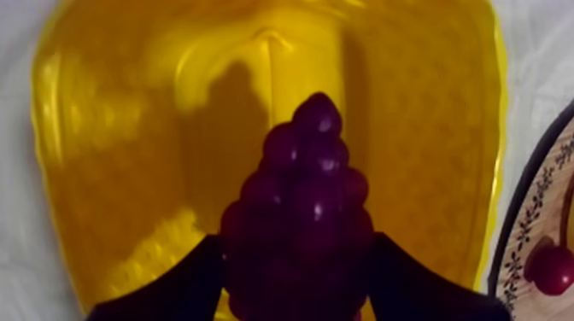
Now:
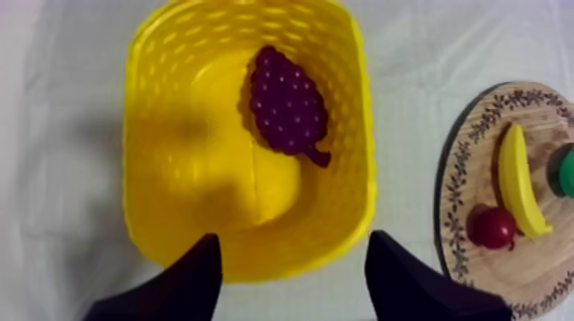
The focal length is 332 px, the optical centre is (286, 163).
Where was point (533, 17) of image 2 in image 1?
out of view
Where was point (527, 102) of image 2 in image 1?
out of view
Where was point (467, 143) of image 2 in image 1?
[552, 169]
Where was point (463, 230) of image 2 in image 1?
[521, 268]
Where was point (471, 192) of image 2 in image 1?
[540, 226]
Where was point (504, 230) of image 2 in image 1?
[564, 279]
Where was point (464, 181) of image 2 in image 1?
[537, 215]
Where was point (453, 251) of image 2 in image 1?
[506, 291]
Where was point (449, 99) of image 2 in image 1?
[542, 105]
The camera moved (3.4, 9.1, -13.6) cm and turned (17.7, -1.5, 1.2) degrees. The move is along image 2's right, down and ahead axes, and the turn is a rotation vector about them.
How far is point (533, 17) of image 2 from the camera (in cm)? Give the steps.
Same point in image 1: out of view, so can't triangulate
Depth by eye ≈ 37.3 cm
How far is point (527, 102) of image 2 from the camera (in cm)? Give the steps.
Same point in image 1: out of view, so can't triangulate
Depth by eye ≈ 35.1 cm
